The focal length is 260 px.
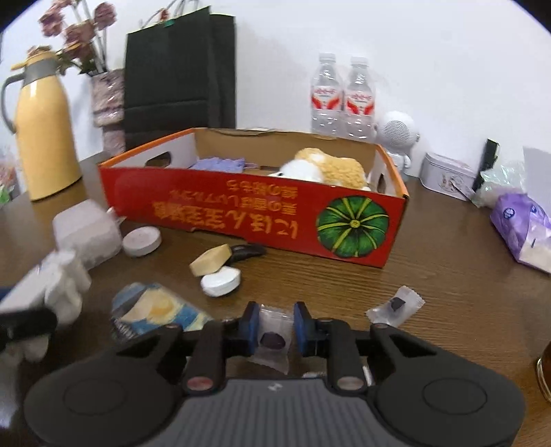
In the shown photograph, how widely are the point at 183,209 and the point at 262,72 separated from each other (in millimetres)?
404

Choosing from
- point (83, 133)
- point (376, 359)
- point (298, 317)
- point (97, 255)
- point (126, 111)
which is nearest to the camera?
point (376, 359)

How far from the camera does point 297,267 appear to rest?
21.8 centimetres

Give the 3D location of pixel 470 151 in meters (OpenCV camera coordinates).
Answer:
(0.414, -0.207, 0.405)

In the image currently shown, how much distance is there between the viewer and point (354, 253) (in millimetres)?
216

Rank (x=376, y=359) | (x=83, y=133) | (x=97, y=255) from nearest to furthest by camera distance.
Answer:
(x=376, y=359) → (x=97, y=255) → (x=83, y=133)

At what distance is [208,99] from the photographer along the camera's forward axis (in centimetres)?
40.4

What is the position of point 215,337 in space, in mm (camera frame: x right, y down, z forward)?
(-20, 30, 79)

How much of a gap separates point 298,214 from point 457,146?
45.8cm

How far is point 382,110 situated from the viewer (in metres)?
0.43

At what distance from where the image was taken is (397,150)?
0.42m

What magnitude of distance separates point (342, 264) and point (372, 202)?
6.5 cm

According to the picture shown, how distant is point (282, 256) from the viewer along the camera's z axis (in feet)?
0.75

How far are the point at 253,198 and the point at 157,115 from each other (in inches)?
16.22

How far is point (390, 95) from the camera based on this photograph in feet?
1.34

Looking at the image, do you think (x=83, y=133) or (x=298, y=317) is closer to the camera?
(x=298, y=317)

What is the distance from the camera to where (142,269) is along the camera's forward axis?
206 mm

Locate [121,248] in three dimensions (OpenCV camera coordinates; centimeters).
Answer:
(-15.6, 0.1, 22.2)

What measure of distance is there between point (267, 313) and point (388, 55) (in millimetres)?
523

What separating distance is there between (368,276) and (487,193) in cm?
30.3

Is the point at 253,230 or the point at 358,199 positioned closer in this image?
the point at 358,199

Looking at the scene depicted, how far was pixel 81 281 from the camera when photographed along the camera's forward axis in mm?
136
